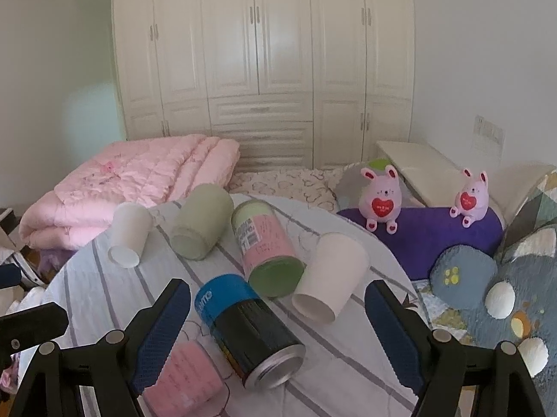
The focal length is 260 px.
### If a curtain were drawn across the photo starting from the right edge, would the pink cup seen at column 189, row 379 be hidden before the centre is?
no

### Reading the scene left to right like a line of text, which comes first, the pink cup seen at column 189, row 379 or the white paper cup seen at column 339, row 265?
the pink cup

### A caption banner slides in from one edge of the photo. From which edge, bottom or top, must it come to cover the white paper cup seen at column 339, row 265 before the pink cup seen at column 189, row 379?
top

### To get the white paper cup seen at column 339, row 265 sharp after focusing on the pink cup seen at column 189, row 379, would the focus have to move closer in?
no

### Sliding a ruler held flat across the picture from its bottom edge upward, which of the white paper cup seen at column 339, row 265 or the pink cup seen at column 189, row 379 does the ruler reach first?
the pink cup

### If the camera may only move in a straight line, which of the pink cup seen at column 189, row 379 or the white paper cup seen at column 339, row 265 is the longer trip to bump?
the white paper cup

